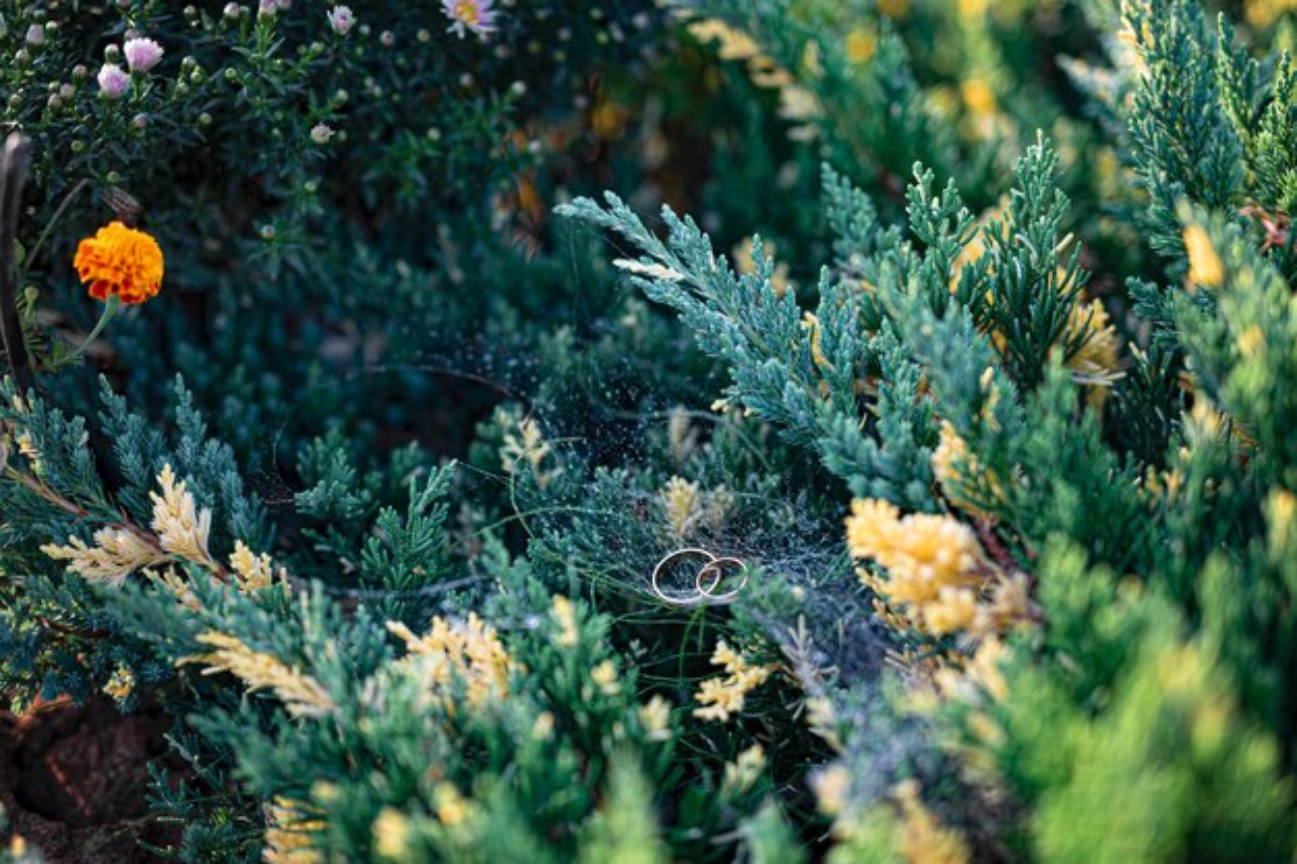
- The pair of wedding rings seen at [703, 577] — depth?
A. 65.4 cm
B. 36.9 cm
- A. 65.4 cm
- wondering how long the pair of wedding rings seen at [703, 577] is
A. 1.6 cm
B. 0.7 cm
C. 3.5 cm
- C. 3.5 cm
